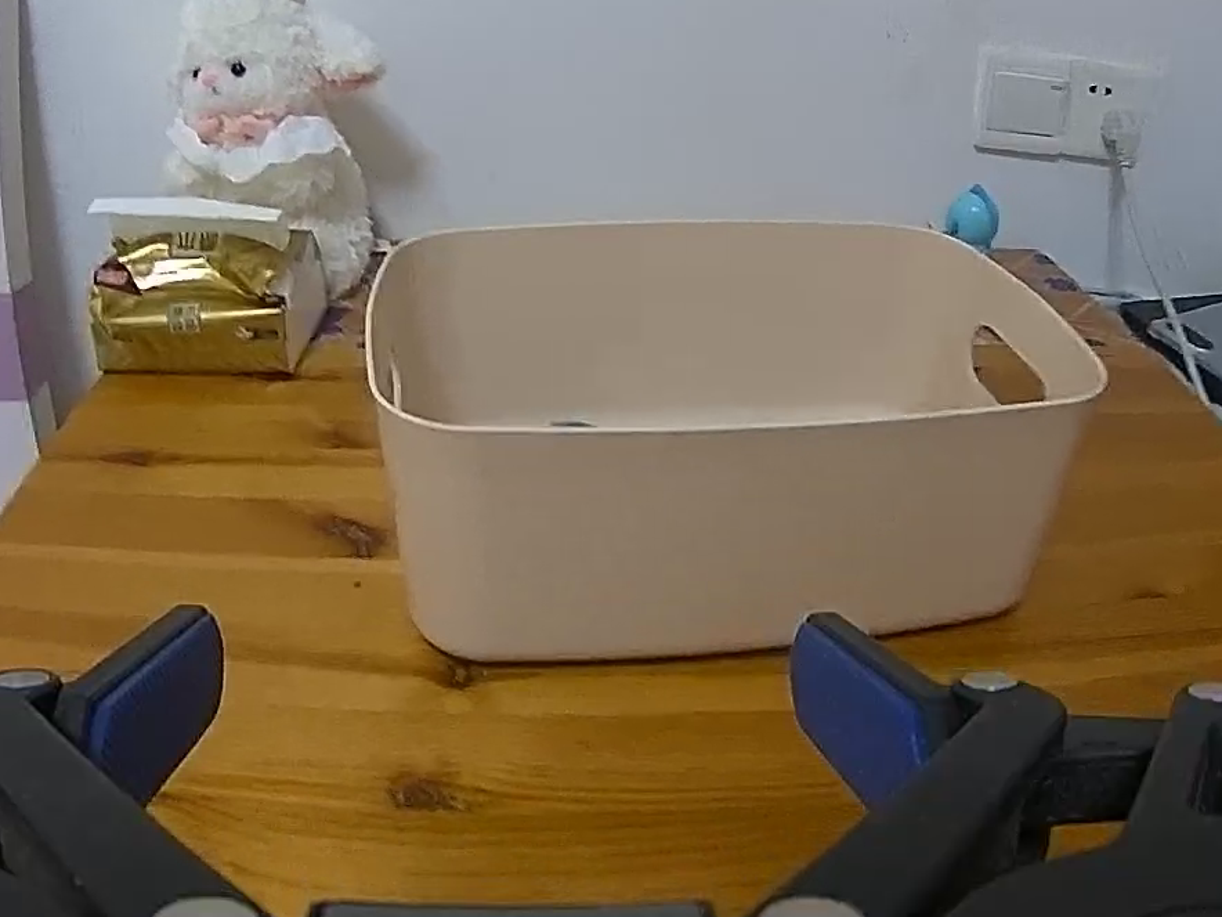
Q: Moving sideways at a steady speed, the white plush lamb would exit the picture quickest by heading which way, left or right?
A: left
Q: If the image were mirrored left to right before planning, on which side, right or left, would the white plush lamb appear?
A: right
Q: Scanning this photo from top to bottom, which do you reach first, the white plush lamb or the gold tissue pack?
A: the white plush lamb
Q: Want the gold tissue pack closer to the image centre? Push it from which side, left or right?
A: left
